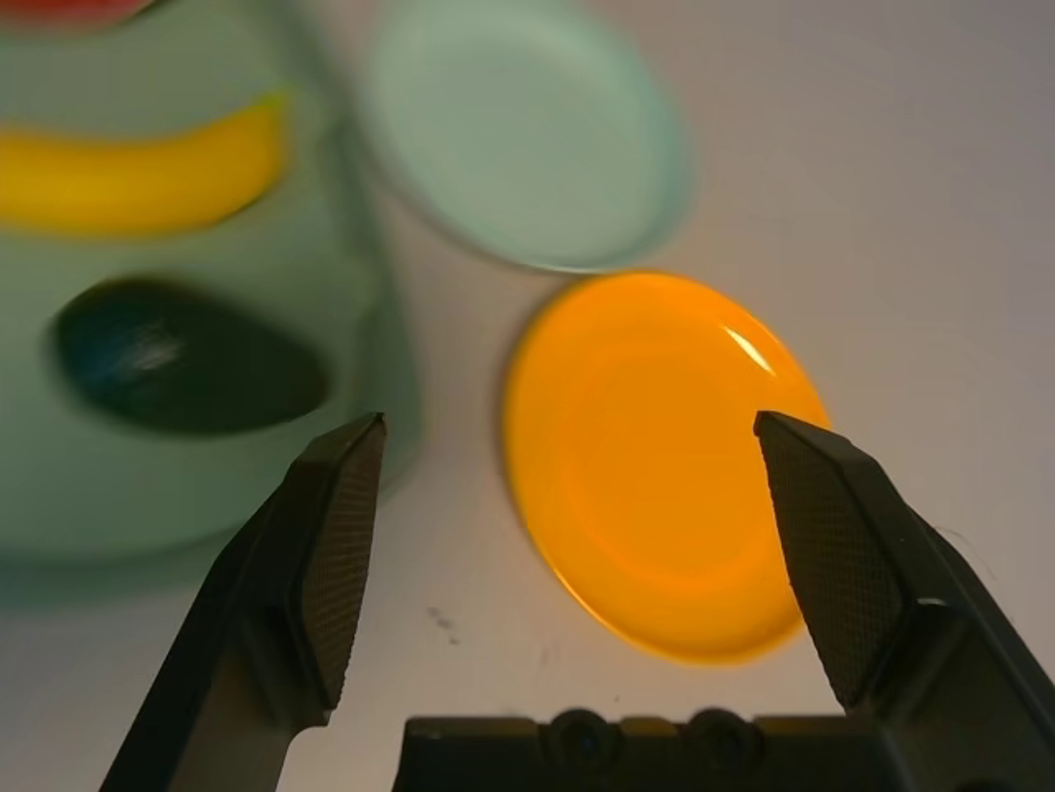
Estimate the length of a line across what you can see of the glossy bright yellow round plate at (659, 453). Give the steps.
True span ≈ 18.7 cm
Edge pixels: (633, 643), (684, 277)
Span in pixels = √((684 − 633)² + (643 − 277)²) = 370 px
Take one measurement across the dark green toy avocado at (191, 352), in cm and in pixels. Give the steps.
True span ≈ 5.8 cm
Edge pixels: (163, 432), (212, 297)
Span in pixels = √((212 − 163)² + (432 − 297)²) = 144 px
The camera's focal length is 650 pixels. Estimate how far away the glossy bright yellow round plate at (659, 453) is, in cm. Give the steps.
Depth = focal length × true span ÷ span in pixels = 650 × 18.7 ÷ 370 = 32.9 cm
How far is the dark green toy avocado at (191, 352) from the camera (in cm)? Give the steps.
Depth = focal length × true span ÷ span in pixels = 650 × 5.8 ÷ 144 = 26.2 cm
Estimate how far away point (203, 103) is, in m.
0.29
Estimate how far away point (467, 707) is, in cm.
25.3
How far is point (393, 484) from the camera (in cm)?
27.1
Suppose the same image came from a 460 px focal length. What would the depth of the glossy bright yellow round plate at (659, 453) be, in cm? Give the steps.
Depth = focal length × true span ÷ span in pixels = 460 × 18.7 ÷ 370 = 23.2 cm
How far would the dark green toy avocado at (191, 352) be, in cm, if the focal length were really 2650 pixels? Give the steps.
Depth = focal length × true span ÷ span in pixels = 2650 × 5.8 ÷ 144 = 106.7 cm
